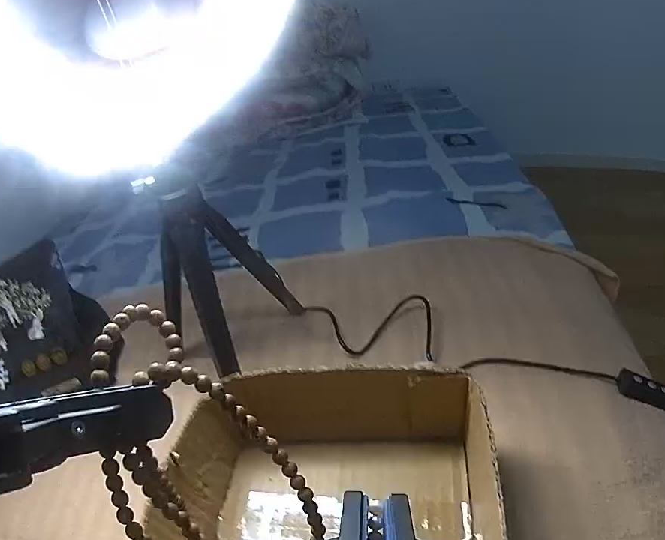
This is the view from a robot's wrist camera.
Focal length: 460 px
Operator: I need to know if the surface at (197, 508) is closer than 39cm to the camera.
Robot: yes
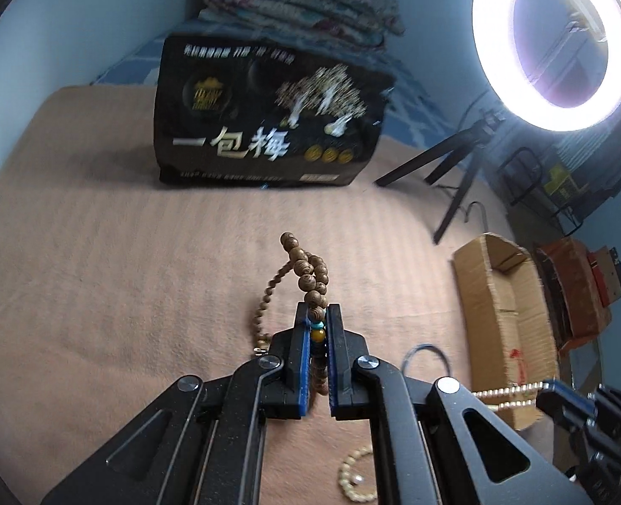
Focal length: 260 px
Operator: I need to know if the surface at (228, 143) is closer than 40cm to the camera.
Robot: yes
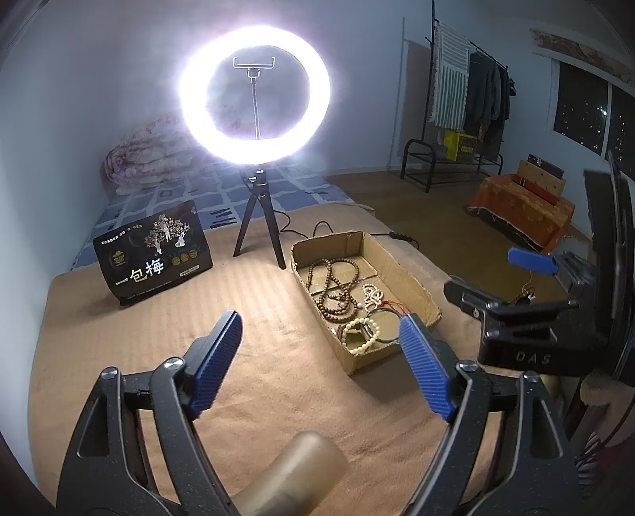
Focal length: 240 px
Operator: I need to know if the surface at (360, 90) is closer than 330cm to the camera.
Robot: yes
